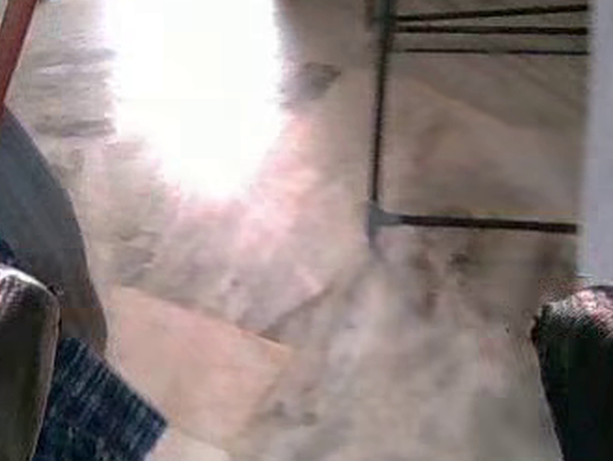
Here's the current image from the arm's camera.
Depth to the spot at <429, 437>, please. 99.7cm.
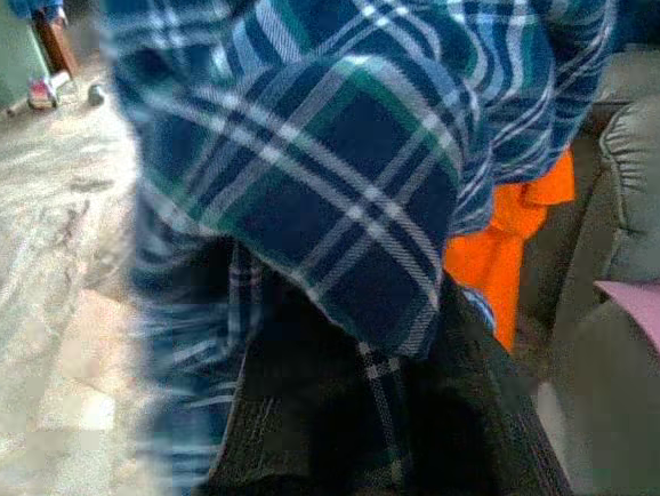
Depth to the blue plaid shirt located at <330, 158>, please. 5.8cm.
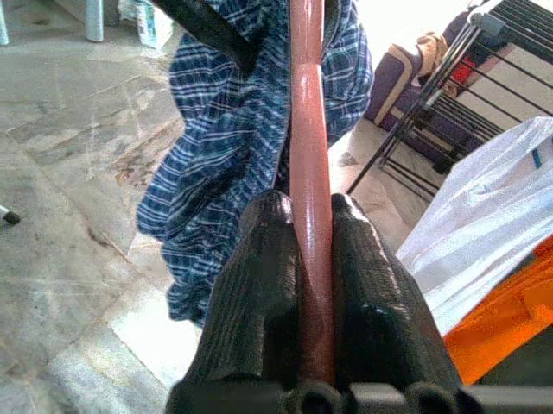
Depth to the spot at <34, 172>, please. 103.8cm.
